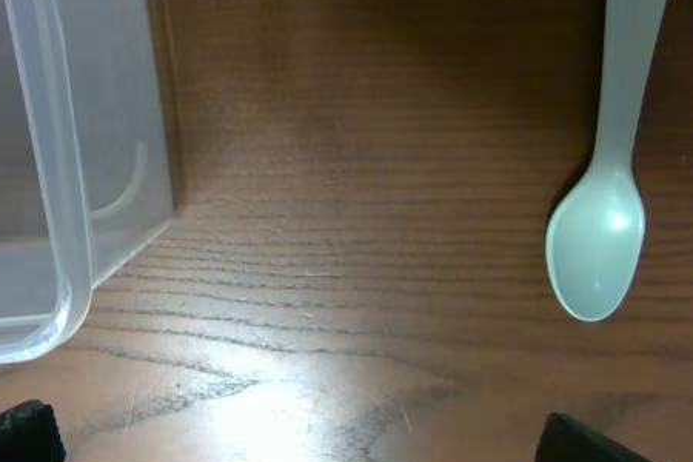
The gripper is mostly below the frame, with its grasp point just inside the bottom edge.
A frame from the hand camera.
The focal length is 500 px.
How far should I advance the hand so its fingertips are level with the mint green spoon, in cm?
Answer: 9.7 centimetres
Lateral offset, tool tip to the mint green spoon, in cm?
Answer: right 10.9 centimetres
The mint green spoon relative to the end effector axis, up/down, as seen from the wrist camera, in cm?
Answer: up 0.6 centimetres
